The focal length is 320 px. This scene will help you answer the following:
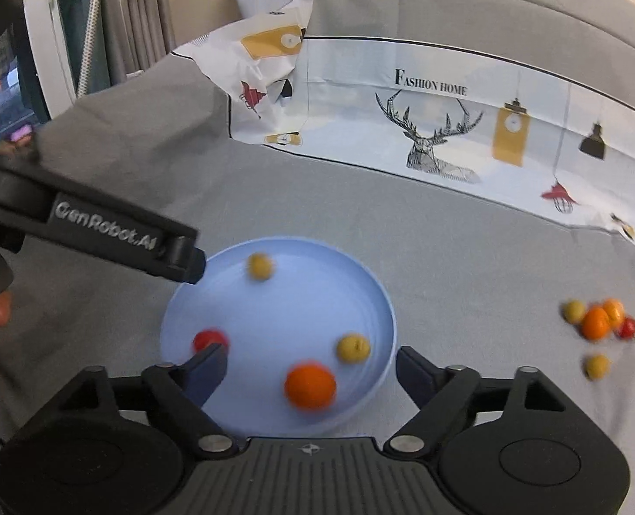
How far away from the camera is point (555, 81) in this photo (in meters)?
0.37

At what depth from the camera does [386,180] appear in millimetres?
445

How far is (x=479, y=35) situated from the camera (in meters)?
0.39

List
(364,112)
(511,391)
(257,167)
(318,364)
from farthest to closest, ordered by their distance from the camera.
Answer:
(364,112) → (257,167) → (318,364) → (511,391)

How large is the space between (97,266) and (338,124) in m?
0.46

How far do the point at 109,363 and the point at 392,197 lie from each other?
0.38m

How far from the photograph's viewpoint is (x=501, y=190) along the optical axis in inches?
17.11

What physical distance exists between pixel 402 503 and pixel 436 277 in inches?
11.92

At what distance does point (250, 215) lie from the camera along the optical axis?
390mm

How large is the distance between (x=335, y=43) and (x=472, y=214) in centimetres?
37.7

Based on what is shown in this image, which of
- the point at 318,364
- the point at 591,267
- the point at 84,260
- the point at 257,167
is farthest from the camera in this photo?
the point at 257,167

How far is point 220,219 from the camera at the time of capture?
1.256ft

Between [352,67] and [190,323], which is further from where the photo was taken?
[352,67]

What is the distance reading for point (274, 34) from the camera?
18.31 inches

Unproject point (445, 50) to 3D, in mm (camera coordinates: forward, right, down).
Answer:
(430, 213, -347)

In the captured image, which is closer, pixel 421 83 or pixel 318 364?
pixel 318 364

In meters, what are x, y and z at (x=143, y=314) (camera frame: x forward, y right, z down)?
(0.282, -0.170, 0.055)

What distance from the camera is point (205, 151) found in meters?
0.44

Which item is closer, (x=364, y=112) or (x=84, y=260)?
(x=84, y=260)

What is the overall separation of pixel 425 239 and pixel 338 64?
36.8 cm

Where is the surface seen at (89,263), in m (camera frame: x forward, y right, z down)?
(0.287, -0.245, 0.004)

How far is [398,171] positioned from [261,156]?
210 mm

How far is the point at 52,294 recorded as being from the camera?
9.41 inches
